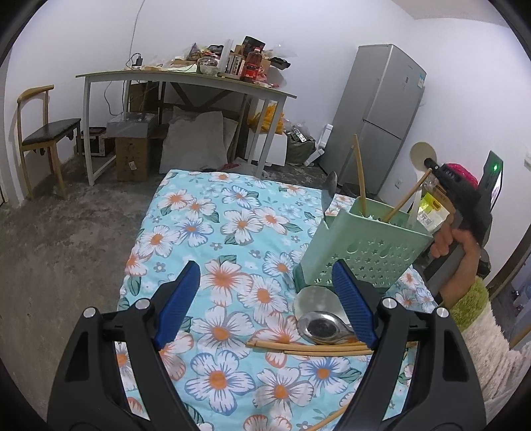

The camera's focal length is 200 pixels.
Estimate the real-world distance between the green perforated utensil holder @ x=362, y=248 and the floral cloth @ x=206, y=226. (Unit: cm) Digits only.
23
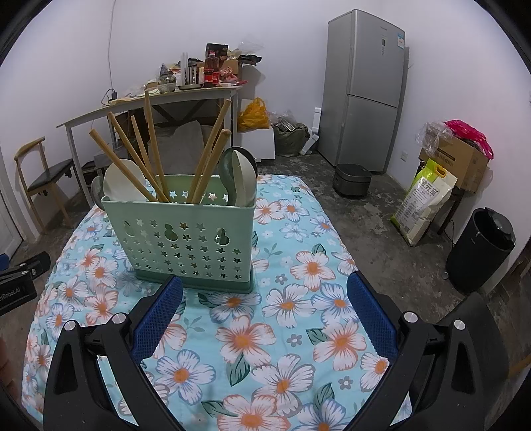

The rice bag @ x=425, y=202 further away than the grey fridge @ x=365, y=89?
No.
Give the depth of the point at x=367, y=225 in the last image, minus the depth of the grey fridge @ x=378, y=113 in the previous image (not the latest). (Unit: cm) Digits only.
-35
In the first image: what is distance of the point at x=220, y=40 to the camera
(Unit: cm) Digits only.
148
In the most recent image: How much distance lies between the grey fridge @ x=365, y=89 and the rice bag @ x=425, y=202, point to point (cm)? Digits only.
112
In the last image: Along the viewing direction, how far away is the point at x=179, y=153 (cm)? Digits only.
140
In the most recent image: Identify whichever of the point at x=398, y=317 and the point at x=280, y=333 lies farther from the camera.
point at x=280, y=333
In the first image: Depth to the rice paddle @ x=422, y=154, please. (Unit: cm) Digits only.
28
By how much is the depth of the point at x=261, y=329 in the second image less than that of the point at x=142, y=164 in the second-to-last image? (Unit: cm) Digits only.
88
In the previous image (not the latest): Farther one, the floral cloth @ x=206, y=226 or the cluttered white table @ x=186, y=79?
cluttered white table
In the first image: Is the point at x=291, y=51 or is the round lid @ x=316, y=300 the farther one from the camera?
point at x=291, y=51
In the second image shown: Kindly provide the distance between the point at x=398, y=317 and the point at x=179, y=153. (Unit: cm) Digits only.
160
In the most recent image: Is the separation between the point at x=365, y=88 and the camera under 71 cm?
No.
